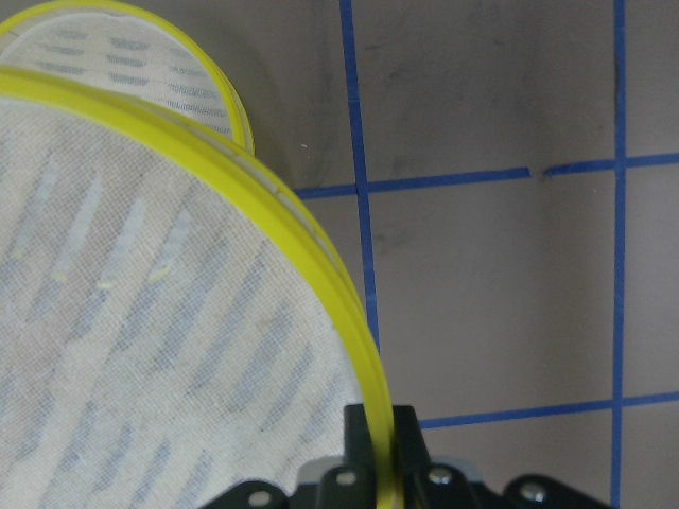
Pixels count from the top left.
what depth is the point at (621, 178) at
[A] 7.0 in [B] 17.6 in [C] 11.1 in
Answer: [B]
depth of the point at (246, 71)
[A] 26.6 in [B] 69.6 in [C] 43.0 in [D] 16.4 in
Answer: [D]
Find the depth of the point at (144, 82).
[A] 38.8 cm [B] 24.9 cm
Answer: [A]
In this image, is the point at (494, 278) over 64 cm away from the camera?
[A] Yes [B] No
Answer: [B]
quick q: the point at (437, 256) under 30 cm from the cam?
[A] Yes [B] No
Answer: [B]
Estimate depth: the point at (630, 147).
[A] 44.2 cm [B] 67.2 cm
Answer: [A]
